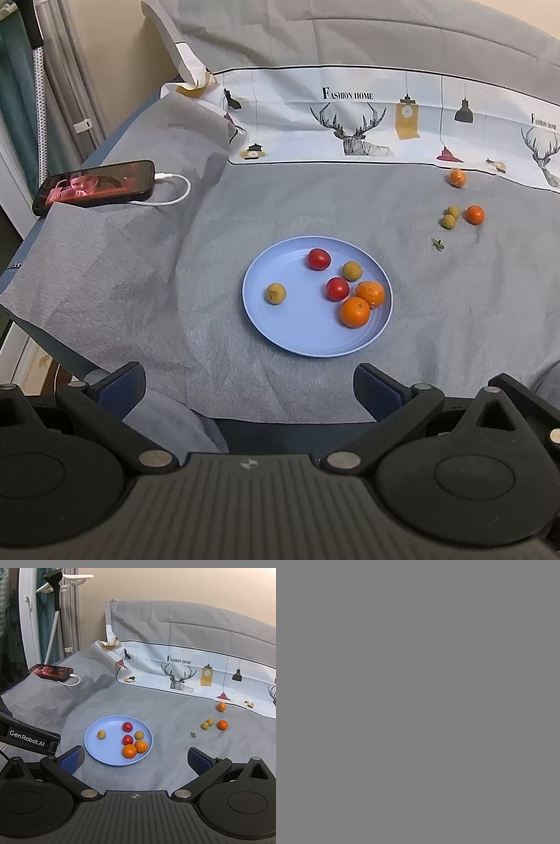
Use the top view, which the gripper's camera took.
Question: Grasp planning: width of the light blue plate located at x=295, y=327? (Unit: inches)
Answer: 7.9 in

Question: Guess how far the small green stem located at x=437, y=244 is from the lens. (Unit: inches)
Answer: 18.5 in

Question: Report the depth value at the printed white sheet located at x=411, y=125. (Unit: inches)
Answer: 25.8 in

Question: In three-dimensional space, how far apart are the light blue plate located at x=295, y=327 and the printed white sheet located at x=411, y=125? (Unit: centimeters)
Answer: 62.8 cm

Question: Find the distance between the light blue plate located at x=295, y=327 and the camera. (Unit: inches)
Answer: 15.8 in

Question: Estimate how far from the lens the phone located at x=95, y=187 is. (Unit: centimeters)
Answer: 35.4 cm

